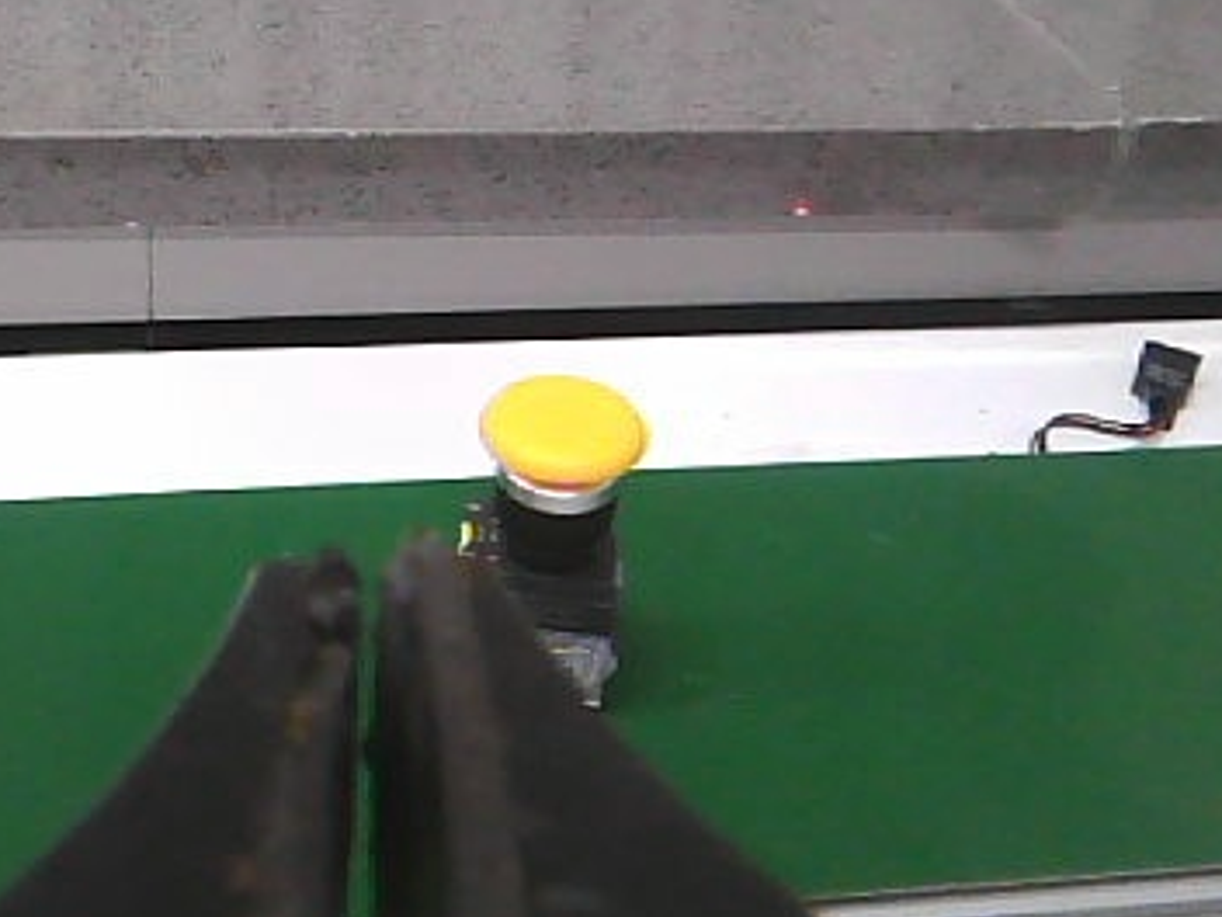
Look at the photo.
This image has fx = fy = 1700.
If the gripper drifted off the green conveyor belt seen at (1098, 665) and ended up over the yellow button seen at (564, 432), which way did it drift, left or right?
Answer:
Left.
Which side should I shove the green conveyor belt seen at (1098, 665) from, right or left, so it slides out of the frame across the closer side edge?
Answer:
Left.
